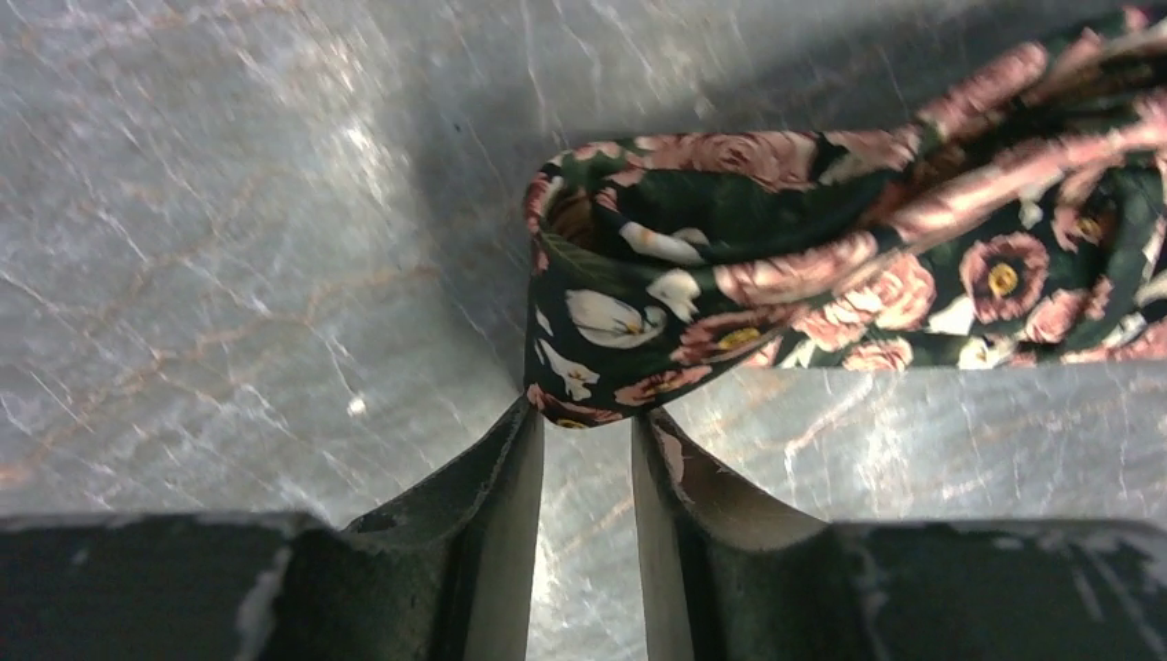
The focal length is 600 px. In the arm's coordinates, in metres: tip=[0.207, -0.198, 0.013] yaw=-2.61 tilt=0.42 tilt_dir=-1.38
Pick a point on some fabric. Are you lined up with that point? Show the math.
Fabric: pixel (1010, 281)
Going straight down, the gripper lands at: (581, 393)
Offset right in the image ≈ 0.104 m
Offset up in the image ≈ 0.029 m
Image right, in the arm's axes = (cos(yaw), sin(yaw)) = (cos(-2.61), sin(-2.61)) = (-0.862, -0.507)
Image up, in the arm's axes = (-sin(yaw), cos(yaw)) = (0.507, -0.862)
Move = offset right × image right + offset up × image up = 0.104 × (-0.862, -0.507) + 0.029 × (0.507, -0.862) = (-0.075, -0.078) m
Target = tip + move = (0.207, -0.198) + (-0.075, -0.078) = (0.132, -0.276) m
Length of the move = √((-0.075)² + (-0.078)²) = 0.108 m
Lined up (within 0.02 m)? 0.108 ≥ 0.02, so no
